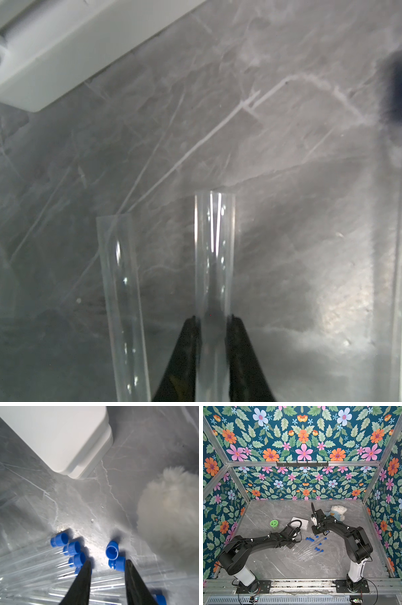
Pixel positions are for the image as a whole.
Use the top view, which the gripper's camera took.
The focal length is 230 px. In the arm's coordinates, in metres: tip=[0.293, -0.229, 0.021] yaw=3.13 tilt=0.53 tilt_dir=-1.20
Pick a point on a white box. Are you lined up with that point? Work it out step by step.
White box: at (45, 51)
Spot straight below the gripper: (218, 329)
Gap right in the image ≈ -0.067 m
Gap up in the image ≈ 0.108 m
Image right, in the arm's axes = (cos(yaw), sin(yaw)) = (cos(3.13), sin(3.13)) = (-1.000, 0.012)
Image up, in the arm's axes = (-sin(yaw), cos(yaw)) = (-0.012, -1.000)
Move = gap right × image right + gap up × image up = -0.067 × (-1.000, 0.012) + 0.108 × (-0.012, -1.000) = (0.066, -0.109) m
Goal = tip + move = (0.293, -0.229) + (0.066, -0.109) = (0.359, -0.338) m
Distance to move = √(0.066² + (-0.109)²) = 0.127 m
Lined up (within 0.02 m)? 0.127 ≥ 0.02, so no
